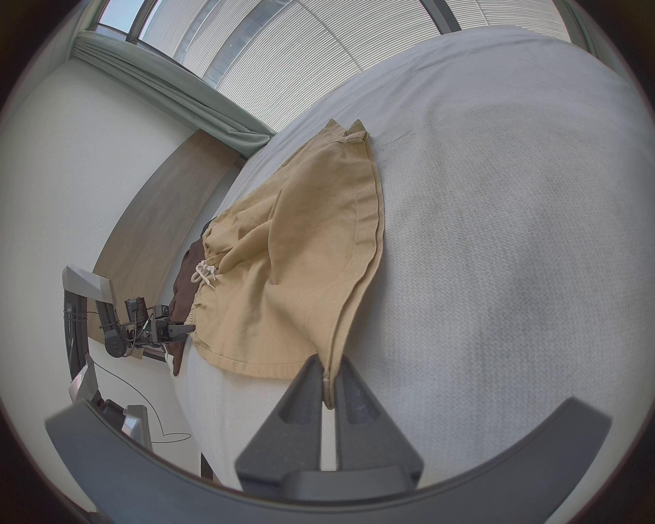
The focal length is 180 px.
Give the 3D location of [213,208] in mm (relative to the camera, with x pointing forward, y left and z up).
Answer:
(1002, 734, 351)

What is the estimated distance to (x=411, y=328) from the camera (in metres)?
0.088

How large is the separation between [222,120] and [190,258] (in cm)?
104.2

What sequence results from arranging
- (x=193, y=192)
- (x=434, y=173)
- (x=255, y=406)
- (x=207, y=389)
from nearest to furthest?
(x=434, y=173), (x=255, y=406), (x=207, y=389), (x=193, y=192)

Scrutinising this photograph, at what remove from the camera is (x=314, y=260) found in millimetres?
149

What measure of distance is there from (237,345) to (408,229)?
196mm

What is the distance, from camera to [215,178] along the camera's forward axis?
1025mm

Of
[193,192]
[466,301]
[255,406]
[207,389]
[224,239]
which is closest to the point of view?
[466,301]

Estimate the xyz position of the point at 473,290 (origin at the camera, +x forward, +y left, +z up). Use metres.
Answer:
(0.074, -0.075, -0.014)

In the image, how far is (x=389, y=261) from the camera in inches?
4.51

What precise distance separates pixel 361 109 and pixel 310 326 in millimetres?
399

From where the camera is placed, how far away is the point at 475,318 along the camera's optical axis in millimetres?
69

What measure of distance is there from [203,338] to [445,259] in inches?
13.17

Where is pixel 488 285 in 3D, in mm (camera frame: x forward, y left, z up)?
(70, -81, -11)

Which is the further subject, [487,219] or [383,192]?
[383,192]

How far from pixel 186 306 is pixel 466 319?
1.887 feet

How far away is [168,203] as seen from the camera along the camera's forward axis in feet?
2.552

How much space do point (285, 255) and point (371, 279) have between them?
0.094m

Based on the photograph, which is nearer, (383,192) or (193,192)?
(383,192)

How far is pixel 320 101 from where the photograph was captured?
2.376 ft

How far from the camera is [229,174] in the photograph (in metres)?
1.105

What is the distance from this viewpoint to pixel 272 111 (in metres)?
0.932

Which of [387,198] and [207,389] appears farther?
[207,389]
